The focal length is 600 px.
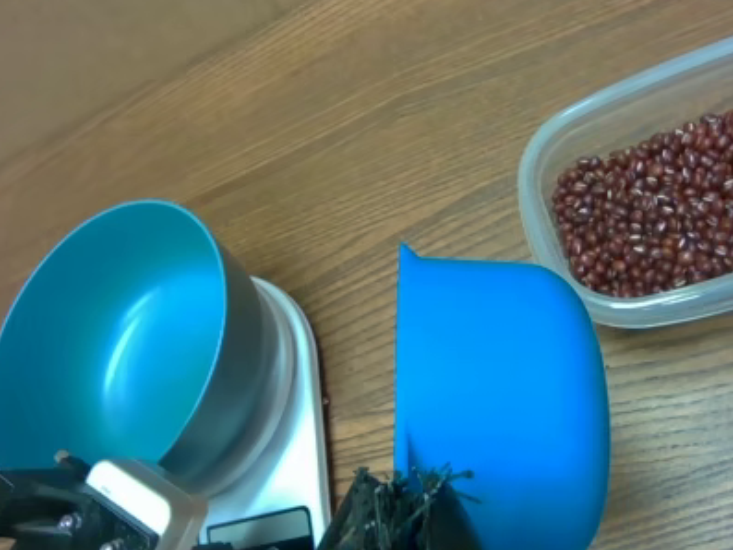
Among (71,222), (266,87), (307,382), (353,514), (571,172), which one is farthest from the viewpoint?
(71,222)

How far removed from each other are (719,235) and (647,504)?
0.128m

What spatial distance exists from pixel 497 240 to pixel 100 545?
25.1cm

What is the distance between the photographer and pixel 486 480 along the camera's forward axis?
0.293 ft

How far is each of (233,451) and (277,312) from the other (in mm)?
84

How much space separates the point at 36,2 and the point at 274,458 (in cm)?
42.6

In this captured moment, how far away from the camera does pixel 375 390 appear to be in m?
0.353

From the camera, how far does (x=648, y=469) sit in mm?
270

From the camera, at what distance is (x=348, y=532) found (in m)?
0.074

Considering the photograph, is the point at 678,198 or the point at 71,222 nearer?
the point at 678,198

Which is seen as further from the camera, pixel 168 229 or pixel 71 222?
pixel 71 222

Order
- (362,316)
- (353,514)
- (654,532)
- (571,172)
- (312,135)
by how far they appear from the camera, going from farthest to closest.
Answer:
1. (312,135)
2. (362,316)
3. (571,172)
4. (654,532)
5. (353,514)

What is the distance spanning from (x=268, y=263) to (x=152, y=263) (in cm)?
7.9

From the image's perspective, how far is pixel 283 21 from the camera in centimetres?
53.7

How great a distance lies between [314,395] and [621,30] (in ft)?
0.984

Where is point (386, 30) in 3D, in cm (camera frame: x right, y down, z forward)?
(1.7, -19.1, 47.4)

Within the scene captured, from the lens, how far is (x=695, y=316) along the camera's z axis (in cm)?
23.3

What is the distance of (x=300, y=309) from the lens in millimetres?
384

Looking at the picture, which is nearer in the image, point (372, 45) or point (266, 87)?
point (372, 45)

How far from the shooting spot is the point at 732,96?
27.6 cm

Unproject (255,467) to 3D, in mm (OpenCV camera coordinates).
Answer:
(-62, 109, 342)

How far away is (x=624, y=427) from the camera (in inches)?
11.14

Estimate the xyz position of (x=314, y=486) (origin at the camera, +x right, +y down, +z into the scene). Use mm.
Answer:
(-27, 114, 324)
